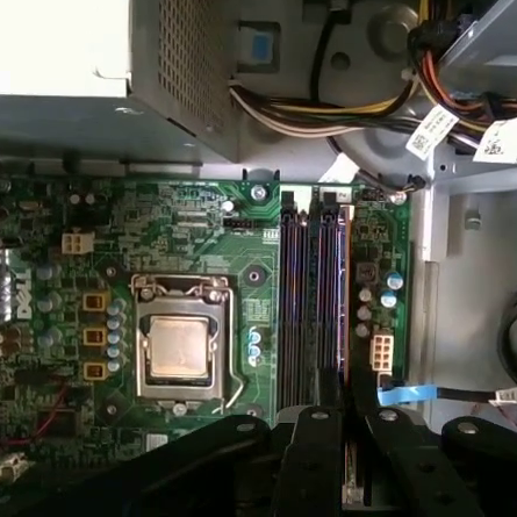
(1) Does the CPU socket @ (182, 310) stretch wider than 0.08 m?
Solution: No
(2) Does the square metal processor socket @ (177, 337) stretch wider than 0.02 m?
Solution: Yes
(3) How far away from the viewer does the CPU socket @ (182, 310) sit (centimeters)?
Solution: 23.8 cm or so.
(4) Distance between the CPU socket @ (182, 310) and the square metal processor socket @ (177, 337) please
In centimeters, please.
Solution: Straight line: 1.4 cm.
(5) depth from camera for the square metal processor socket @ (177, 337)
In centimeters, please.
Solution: The camera is 23.8 cm from the square metal processor socket @ (177, 337).
